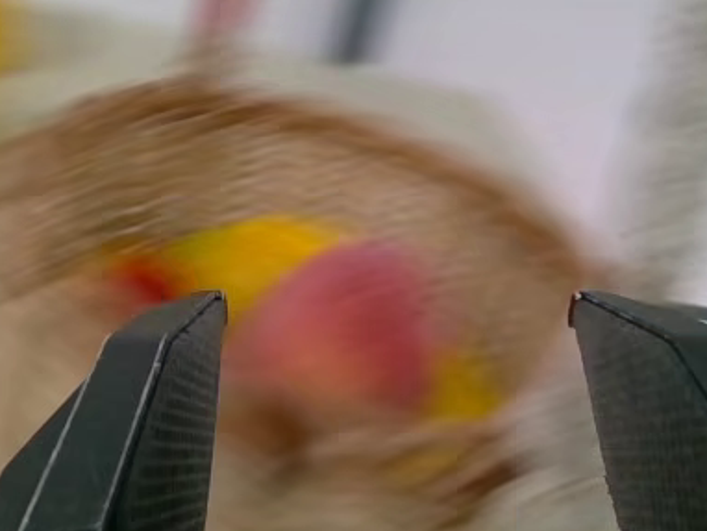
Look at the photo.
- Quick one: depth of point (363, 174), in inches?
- 13.0 in
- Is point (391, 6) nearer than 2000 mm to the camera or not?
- yes
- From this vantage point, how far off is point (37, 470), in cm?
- 6.2 cm
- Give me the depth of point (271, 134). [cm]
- 32.5 cm
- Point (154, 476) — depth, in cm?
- 6.8 cm
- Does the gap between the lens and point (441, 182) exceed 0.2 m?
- yes
